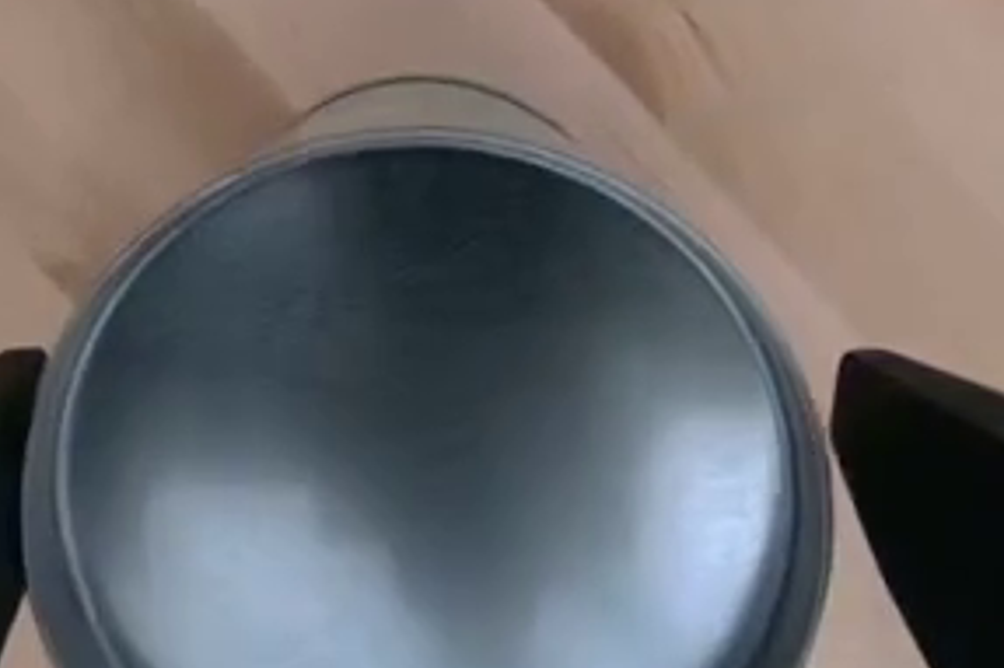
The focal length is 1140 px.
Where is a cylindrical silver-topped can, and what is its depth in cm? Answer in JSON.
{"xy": [428, 508], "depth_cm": 9.5}
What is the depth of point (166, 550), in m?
0.095
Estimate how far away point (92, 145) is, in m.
0.189
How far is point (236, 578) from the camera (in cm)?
9.5
